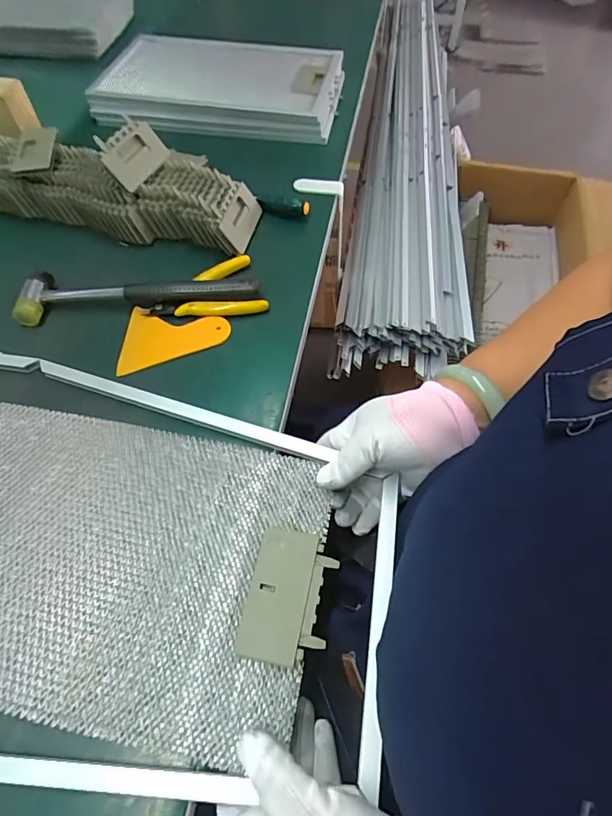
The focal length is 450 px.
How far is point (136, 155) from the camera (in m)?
0.472
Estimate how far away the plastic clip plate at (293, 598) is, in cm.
30.8
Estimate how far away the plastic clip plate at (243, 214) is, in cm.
50.4
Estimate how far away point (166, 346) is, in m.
0.428
